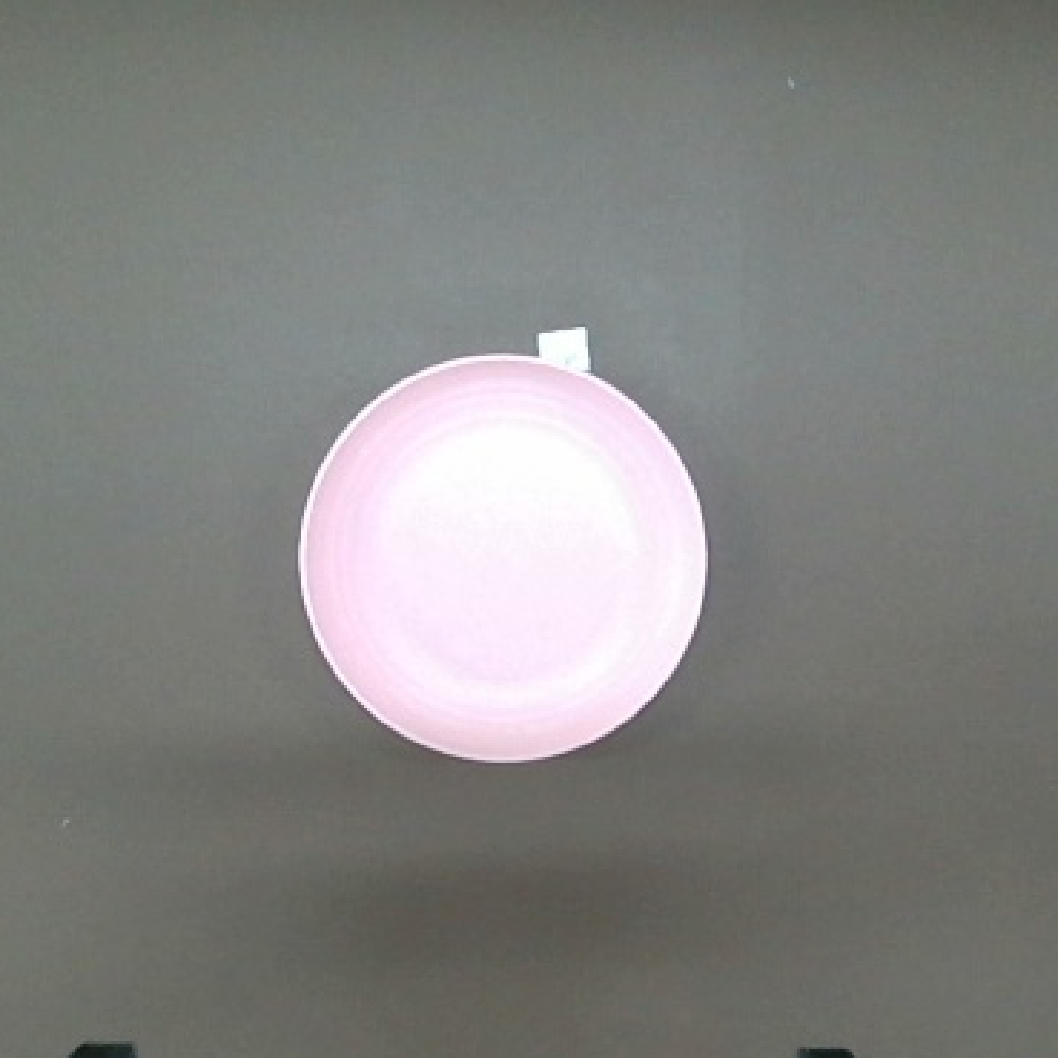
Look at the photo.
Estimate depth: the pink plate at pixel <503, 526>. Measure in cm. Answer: Approximately 56.0 cm
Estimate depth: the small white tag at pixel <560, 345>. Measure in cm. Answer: Approximately 55.4 cm
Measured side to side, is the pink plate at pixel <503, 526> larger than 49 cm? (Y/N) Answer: N
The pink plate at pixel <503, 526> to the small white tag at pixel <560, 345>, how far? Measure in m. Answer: Approximately 0.094 m
